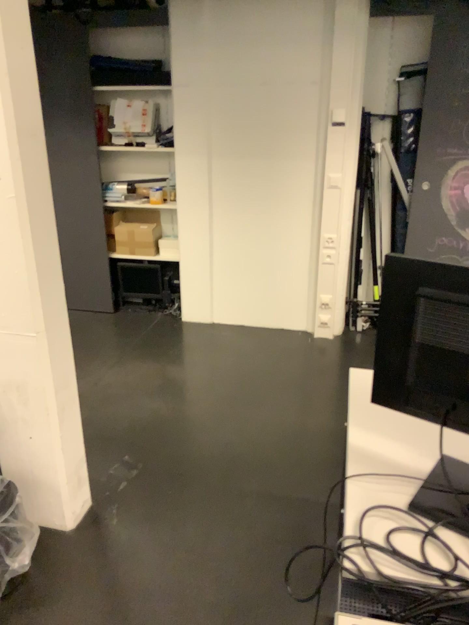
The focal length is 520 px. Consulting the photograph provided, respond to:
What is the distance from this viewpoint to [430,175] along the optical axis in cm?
324

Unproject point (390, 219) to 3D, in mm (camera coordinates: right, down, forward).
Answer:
(1120, -612, 3668)

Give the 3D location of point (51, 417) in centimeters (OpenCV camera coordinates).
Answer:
(-64, 39, 180)

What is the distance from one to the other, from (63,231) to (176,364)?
1.46 m

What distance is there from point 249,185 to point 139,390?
1558mm

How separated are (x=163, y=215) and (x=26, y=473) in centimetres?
252

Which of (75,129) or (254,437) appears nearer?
(254,437)

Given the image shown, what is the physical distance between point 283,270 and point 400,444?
2.48 metres

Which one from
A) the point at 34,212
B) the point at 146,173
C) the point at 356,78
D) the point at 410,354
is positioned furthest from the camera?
the point at 146,173

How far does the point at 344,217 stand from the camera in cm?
349

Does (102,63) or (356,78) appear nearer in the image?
(356,78)

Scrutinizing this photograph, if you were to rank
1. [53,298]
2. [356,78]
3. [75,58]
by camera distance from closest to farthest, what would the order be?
[53,298] < [356,78] < [75,58]

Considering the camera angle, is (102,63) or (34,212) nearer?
(34,212)

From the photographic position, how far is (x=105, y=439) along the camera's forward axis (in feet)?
8.29

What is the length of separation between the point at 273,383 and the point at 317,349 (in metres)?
0.60

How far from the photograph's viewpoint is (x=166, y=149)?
3811 millimetres

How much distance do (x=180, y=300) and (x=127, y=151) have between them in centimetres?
118

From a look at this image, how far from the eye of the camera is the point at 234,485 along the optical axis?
2217 mm

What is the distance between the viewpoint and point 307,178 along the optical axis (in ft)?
11.1

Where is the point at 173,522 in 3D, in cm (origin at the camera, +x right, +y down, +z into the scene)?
(-23, 85, 201)

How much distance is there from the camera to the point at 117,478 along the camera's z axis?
88.5 inches

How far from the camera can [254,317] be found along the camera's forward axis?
384cm

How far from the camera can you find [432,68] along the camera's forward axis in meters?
3.08
